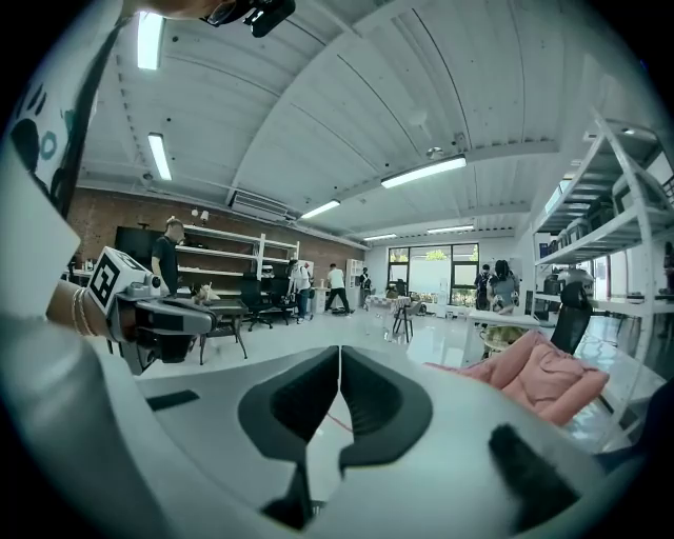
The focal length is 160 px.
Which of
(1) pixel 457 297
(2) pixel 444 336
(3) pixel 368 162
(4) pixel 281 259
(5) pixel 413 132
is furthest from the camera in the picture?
(1) pixel 457 297

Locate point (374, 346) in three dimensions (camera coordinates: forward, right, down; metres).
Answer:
(2.515, 0.570, 1.378)

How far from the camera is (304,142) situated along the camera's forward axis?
1.855m

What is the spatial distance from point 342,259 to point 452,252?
3916 millimetres

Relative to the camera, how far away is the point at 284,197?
3508 millimetres

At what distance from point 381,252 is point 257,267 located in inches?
166.42

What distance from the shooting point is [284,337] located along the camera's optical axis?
260.9 cm

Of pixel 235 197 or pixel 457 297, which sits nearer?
pixel 235 197

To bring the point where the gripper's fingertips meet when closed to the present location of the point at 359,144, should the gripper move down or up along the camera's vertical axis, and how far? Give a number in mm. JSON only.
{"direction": "up", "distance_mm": 1757}

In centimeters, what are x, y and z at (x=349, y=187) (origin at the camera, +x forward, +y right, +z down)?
(303.8, 16.2, -162.6)

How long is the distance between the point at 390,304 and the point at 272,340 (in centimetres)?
214.7

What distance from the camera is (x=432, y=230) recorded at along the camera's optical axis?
390.6 centimetres

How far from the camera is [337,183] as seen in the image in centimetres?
290.3

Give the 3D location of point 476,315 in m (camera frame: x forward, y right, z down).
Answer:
(1.526, 1.646, 0.590)

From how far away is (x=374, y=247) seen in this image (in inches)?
232.95

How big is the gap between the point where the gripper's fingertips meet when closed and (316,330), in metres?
3.431

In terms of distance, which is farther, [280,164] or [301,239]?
[301,239]

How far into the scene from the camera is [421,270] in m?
5.243

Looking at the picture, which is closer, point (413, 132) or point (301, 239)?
point (413, 132)

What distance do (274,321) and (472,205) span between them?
211.09 inches

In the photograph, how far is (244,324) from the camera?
2.888 m

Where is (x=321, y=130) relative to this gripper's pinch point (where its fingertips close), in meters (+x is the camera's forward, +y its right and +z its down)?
(1.527, -0.242, -1.806)

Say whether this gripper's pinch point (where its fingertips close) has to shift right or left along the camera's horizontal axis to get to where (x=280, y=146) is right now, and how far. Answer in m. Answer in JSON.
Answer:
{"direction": "left", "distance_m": 0.885}

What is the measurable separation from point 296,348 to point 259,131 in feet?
9.930

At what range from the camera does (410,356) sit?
212.1cm

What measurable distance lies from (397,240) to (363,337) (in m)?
3.922

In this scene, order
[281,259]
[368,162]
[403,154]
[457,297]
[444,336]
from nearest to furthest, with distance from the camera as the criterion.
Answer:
[403,154]
[368,162]
[444,336]
[281,259]
[457,297]
